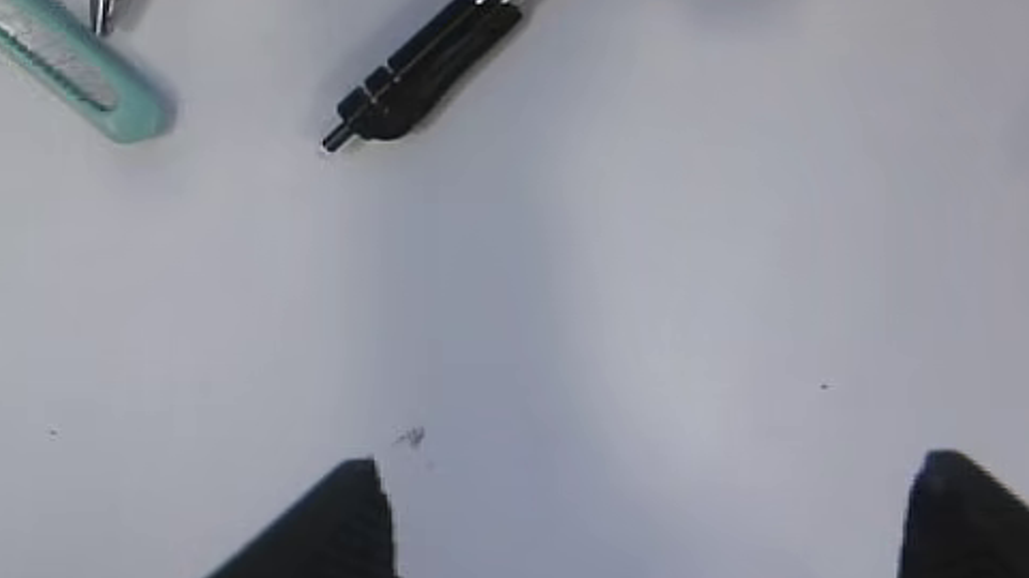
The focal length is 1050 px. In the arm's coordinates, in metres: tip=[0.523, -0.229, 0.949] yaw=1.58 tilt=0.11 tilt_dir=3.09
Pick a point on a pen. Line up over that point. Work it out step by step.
Pen: pixel (422, 71)
Where the gripper would land: (627, 174)
Offset right in the image ≈ -0.049 m
Offset up in the image ≈ 0.027 m
Image right, in the arm's axes = (cos(yaw), sin(yaw)) = (cos(1.58), sin(1.58)) = (-0.009, 1.000)
Image up, in the arm's axes = (-sin(yaw), cos(yaw)) = (-1.000, -0.009)
Move = offset right × image right + offset up × image up = -0.049 × (-0.009, 1.000) + 0.027 × (-1.000, -0.009) = (-0.027, -0.049) m
New position = tip + move = (0.523, -0.229) + (-0.027, -0.049) = (0.496, -0.278) m
Length of the move = √((-0.027)² + (-0.049)²) = 0.056 m
Lined up to begin with (within 0.02 m)? 0.056 ≥ 0.02, so no
